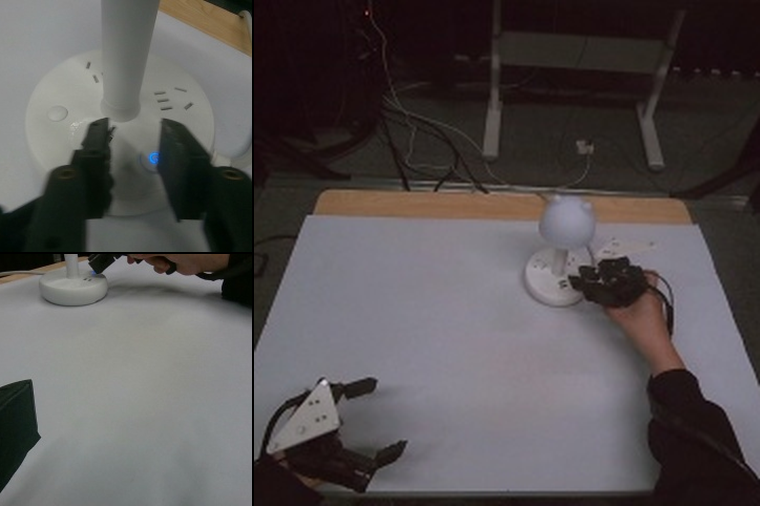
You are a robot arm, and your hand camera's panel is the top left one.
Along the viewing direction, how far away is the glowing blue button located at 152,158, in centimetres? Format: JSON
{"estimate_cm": 12.3}

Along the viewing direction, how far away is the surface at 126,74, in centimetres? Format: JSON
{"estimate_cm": 9.5}

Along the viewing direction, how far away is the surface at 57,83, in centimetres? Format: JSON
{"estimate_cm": 14.8}

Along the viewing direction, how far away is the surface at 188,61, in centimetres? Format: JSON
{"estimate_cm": 21.7}

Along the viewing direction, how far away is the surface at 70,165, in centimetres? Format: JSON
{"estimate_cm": 7.5}

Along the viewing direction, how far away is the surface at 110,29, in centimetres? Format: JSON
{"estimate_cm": 9.2}

